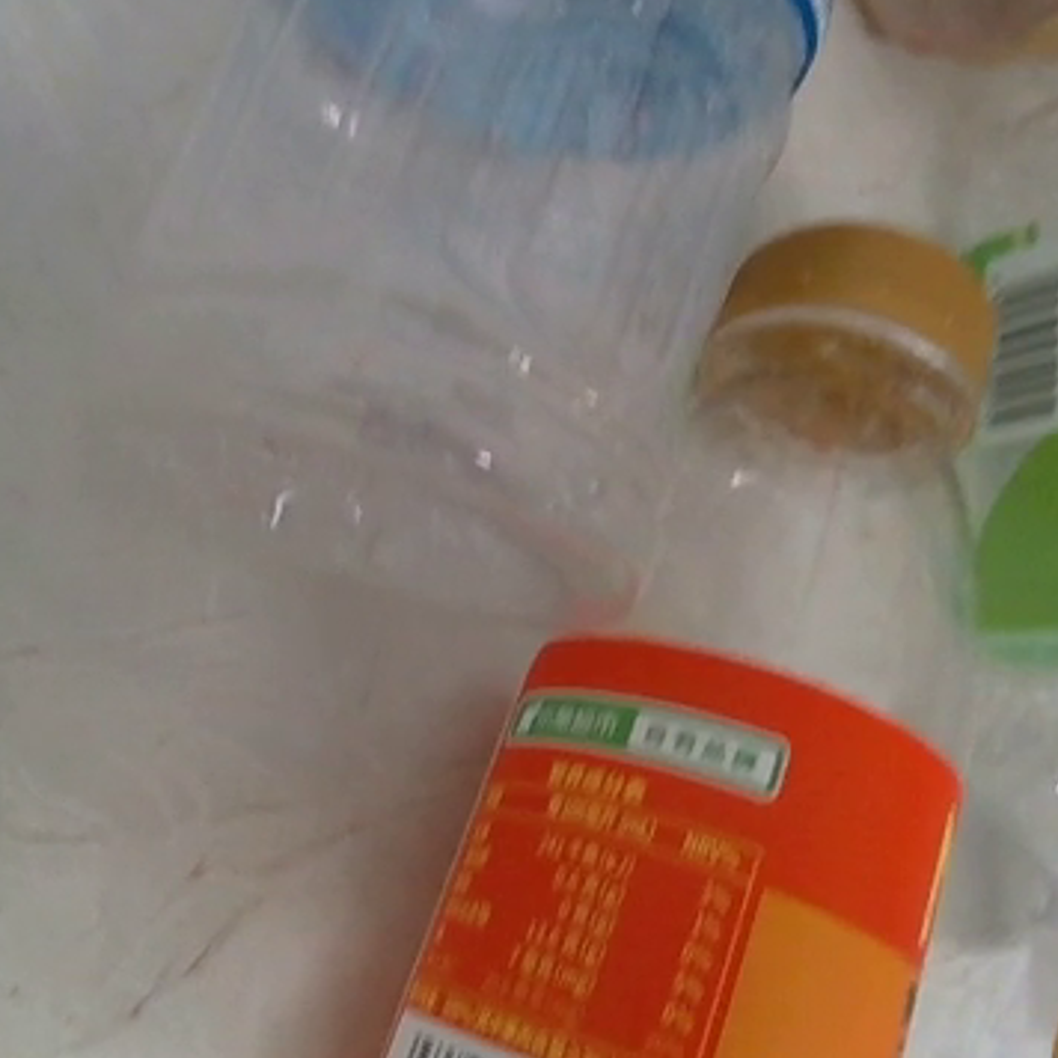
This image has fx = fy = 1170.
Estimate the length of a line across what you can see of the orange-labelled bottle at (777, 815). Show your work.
Real size ≈ 5.2 cm
Edge pixels: (507, 729), (940, 868)
Size in pixels = √((940 - 507)² + (868 - 729)²) = 455 px
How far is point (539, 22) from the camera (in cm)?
11.9
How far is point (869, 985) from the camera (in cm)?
12.4
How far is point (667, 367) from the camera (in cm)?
12.4
